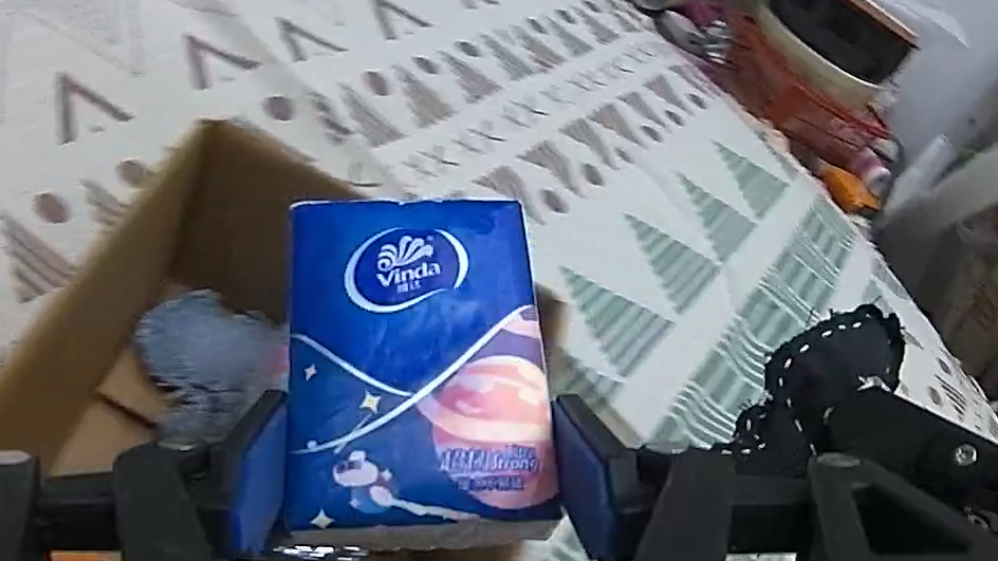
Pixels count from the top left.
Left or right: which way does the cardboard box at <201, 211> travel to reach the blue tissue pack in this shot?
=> right
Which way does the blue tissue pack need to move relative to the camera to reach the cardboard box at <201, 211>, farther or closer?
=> farther
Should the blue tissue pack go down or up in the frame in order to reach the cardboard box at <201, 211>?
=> up
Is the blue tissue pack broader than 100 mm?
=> no
